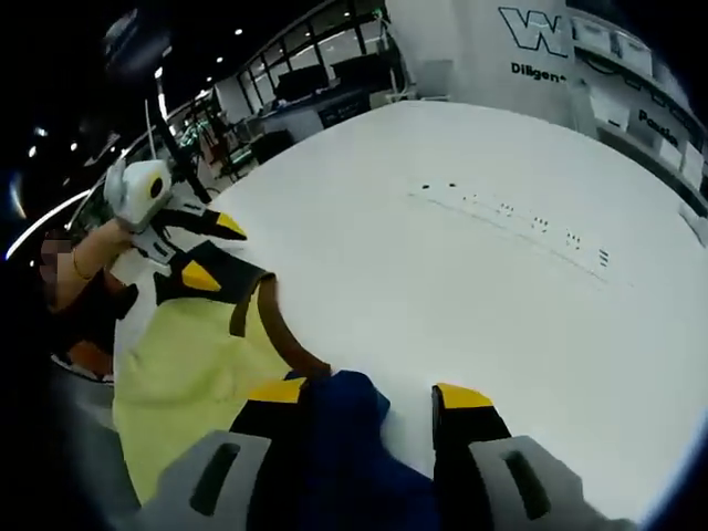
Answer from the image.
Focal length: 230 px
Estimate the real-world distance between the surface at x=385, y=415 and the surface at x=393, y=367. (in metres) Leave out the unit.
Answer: 0.035
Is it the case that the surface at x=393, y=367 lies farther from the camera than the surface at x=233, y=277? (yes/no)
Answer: No.
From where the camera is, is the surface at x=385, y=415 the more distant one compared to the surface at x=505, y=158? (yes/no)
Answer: No.
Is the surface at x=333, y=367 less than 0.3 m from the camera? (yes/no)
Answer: Yes.
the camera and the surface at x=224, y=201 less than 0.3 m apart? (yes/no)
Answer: No.
